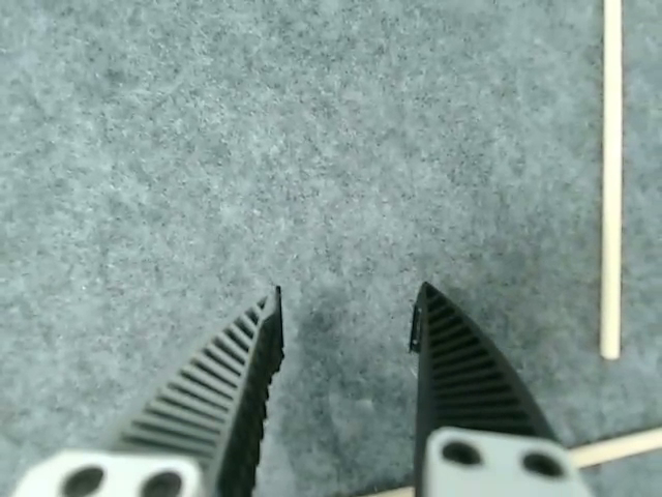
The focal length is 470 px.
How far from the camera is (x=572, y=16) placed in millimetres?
176

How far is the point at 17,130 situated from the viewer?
14.9 cm

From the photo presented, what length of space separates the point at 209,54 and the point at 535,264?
13.3 centimetres

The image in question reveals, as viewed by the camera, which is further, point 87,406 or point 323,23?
point 323,23

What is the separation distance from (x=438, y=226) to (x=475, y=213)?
14mm

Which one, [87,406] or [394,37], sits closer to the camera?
[87,406]

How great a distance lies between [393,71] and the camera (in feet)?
0.541

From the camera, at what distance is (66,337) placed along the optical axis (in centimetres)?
14.4

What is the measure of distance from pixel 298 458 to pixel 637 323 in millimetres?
126

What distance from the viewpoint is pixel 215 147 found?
6.12 inches

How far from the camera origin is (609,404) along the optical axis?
16.1 cm

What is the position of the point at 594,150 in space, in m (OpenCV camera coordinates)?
(0.096, -0.036, 0.171)

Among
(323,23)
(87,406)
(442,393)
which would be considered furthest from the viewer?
(323,23)

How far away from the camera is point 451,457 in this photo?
0.078 meters

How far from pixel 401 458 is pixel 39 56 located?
0.176 metres

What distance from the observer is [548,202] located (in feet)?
0.547

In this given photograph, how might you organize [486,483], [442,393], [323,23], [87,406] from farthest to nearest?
[323,23] > [87,406] > [442,393] > [486,483]

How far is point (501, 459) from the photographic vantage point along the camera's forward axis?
2.94 inches

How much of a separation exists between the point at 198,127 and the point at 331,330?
0.080m

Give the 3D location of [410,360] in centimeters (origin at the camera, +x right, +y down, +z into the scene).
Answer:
(2.7, 3.7, 15.5)

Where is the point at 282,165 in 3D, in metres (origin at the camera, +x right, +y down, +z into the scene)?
(-0.016, -0.029, 0.157)

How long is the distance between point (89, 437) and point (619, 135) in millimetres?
205

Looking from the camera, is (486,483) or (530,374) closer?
(486,483)
